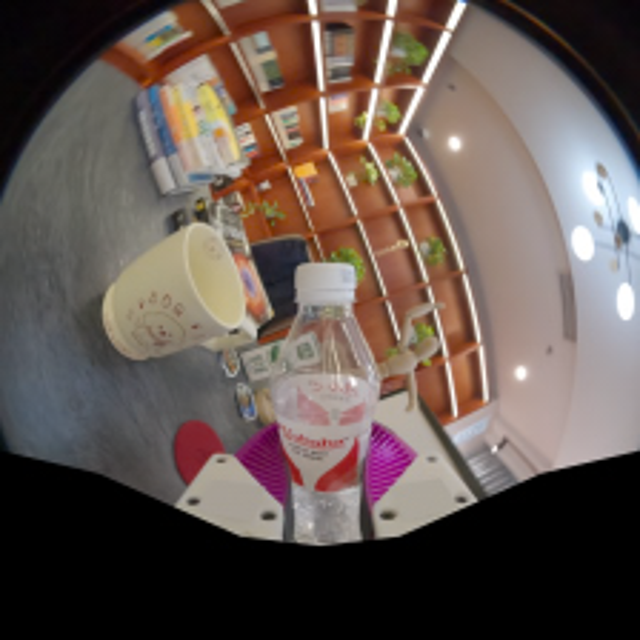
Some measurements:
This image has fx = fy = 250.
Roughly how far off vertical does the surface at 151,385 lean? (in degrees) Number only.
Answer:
90
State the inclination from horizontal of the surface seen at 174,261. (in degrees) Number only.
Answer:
89
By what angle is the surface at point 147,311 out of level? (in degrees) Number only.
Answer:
88
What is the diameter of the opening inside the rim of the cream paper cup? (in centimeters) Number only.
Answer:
8.4
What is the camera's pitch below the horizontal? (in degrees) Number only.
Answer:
6
